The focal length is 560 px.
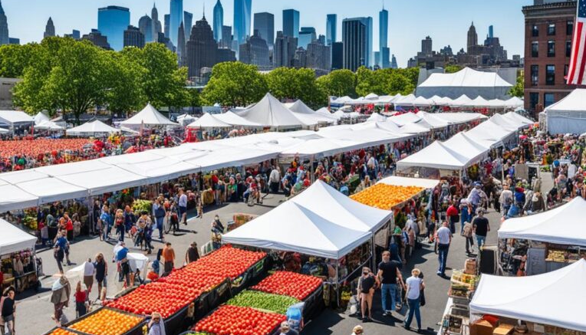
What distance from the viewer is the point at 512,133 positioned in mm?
38329

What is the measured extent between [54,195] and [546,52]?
65117mm

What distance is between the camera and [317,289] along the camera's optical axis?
39.5ft

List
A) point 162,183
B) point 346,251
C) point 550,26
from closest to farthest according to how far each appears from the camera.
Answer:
point 346,251
point 162,183
point 550,26

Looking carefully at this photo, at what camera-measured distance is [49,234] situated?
1783 cm

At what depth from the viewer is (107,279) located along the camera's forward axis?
14.3m

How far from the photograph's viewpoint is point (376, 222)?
1488 cm

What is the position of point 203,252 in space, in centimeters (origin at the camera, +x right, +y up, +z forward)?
(-247, -235, 1543)

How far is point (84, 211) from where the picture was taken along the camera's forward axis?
19383mm

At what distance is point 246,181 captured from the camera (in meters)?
25.5

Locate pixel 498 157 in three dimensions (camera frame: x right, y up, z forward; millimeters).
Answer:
(10831, 510, 30293)

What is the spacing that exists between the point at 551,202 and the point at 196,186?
1433 centimetres

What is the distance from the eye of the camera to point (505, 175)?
27729 millimetres

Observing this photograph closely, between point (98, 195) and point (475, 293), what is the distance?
48.5 feet

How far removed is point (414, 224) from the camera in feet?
55.8

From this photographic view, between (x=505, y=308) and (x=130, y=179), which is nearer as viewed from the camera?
(x=505, y=308)

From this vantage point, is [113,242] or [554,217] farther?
[113,242]

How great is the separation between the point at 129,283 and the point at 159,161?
1037 centimetres

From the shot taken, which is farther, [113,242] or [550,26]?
[550,26]

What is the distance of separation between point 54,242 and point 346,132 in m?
19.1

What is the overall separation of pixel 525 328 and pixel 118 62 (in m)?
59.0

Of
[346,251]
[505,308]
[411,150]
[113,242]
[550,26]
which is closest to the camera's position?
[505,308]

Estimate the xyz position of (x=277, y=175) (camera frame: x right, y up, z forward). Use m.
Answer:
(-0.75, -0.37, 26.76)
